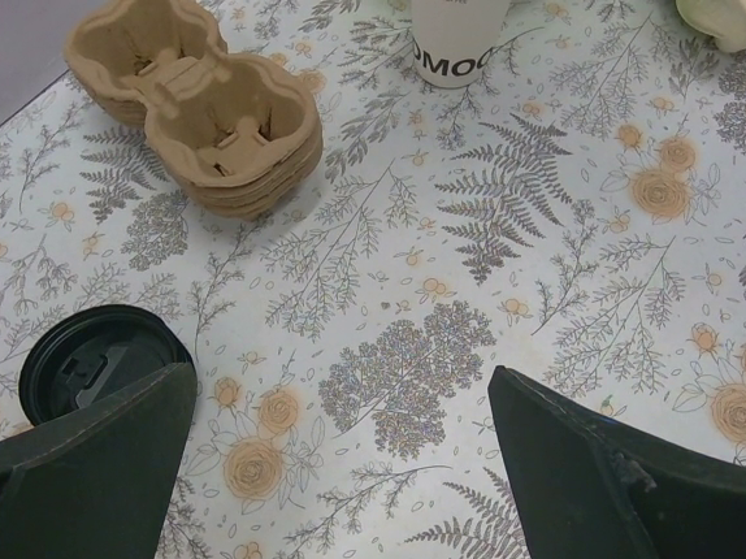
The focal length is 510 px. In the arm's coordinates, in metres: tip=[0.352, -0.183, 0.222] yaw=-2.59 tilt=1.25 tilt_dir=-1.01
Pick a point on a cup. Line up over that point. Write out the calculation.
Cup: at (454, 31)
Spot straight below the gripper: (356, 455)
Gap right in the image ≈ 0.072 m
Gap up in the image ≈ 0.288 m
Image right, in the arm's axes = (cos(yaw), sin(yaw)) = (cos(-2.59), sin(-2.59)) = (-0.852, -0.524)
Image up, in the arm's axes = (-sin(yaw), cos(yaw)) = (0.524, -0.852)
Move = gap right · image right + gap up · image up = 0.072 · (-0.852, -0.524) + 0.288 · (0.524, -0.852) = (0.090, -0.283) m
Target = tip + move = (0.352, -0.183) + (0.090, -0.283) = (0.442, -0.466) m
Distance to move = √(0.090² + (-0.283)²) = 0.297 m
Lined up before the move (within 0.02 m)? 0.297 ≥ 0.02, so no
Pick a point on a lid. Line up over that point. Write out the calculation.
Lid: at (104, 347)
Spot straight below the gripper: (356, 455)
Gap right in the image ≈ -0.163 m
Gap up in the image ≈ 0.063 m
Image right, in the arm's axes = (cos(yaw), sin(yaw)) = (cos(-2.59), sin(-2.59)) = (-0.852, -0.524)
Image up, in the arm's axes = (-sin(yaw), cos(yaw)) = (0.524, -0.852)
Move = gap right · image right + gap up · image up = -0.163 · (-0.852, -0.524) + 0.063 · (0.524, -0.852) = (0.172, 0.032) m
Target = tip + move = (0.352, -0.183) + (0.172, 0.032) = (0.524, -0.151) m
Distance to move = √(0.172² + 0.032²) = 0.175 m
Lined up before the move (within 0.02 m)? 0.175 ≥ 0.02, so no
